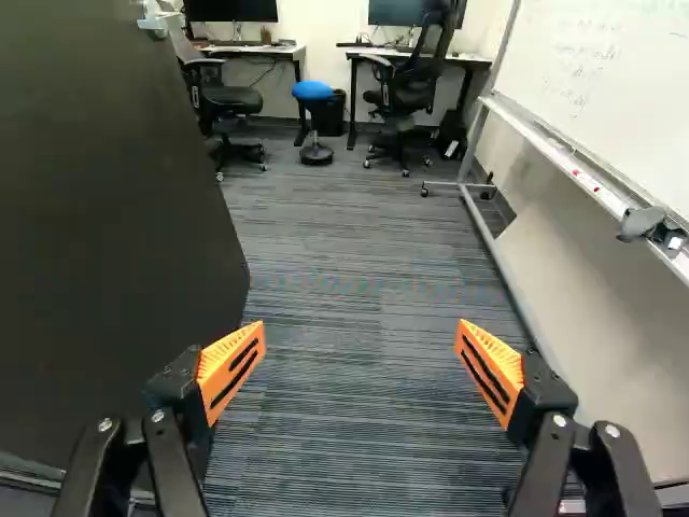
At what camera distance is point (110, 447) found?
0.307ft

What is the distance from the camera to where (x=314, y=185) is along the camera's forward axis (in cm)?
208.6

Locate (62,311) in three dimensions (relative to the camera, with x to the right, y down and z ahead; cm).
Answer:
(-40.6, 5.9, 34.9)

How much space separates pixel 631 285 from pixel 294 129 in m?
3.215

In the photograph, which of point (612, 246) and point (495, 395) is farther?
point (612, 246)

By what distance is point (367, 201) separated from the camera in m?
1.935

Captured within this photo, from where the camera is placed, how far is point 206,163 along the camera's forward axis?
2.675 ft

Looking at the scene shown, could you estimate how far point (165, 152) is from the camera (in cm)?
60.5

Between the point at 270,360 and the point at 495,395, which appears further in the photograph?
the point at 270,360

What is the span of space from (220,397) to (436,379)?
103.5 cm

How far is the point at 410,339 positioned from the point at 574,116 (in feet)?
3.395

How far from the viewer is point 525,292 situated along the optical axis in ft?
4.149

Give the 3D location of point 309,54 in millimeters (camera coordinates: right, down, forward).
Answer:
(-445, -2168, 2565)

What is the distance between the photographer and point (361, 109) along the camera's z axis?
2.910m

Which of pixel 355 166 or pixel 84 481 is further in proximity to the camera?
pixel 355 166

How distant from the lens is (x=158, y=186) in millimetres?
582

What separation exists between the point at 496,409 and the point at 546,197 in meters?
1.453
